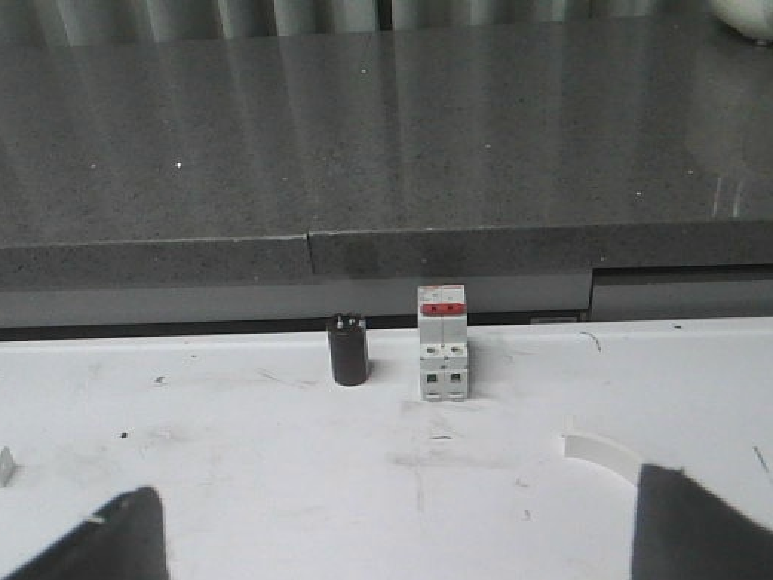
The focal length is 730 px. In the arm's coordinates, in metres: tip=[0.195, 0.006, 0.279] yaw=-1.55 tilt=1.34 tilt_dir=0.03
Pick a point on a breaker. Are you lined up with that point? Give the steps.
Breaker: pixel (444, 312)
Going straight down, the gripper lands: below the image
Error right in the image ≈ 0.020 m
Error up in the image ≈ 0.361 m
Image right, in the arm's axes = (cos(yaw), sin(yaw)) = (cos(-1.55), sin(-1.55)) = (0.021, -1.000)
Image up, in the arm's axes = (-sin(yaw), cos(yaw)) = (1.000, 0.021)
Move = error right × image right + error up × image up = 0.020 × (0.021, -1.000) + 0.361 × (1.000, 0.021) = (0.361, -0.012) m
New position = tip + move = (0.195, 0.006) + (0.361, -0.012) = (0.556, -0.006) m
Distance to move = √(0.361² + (-0.012)²) = 0.361 m
Lined up (within 0.02 m)? 0.361 ≥ 0.02, so no
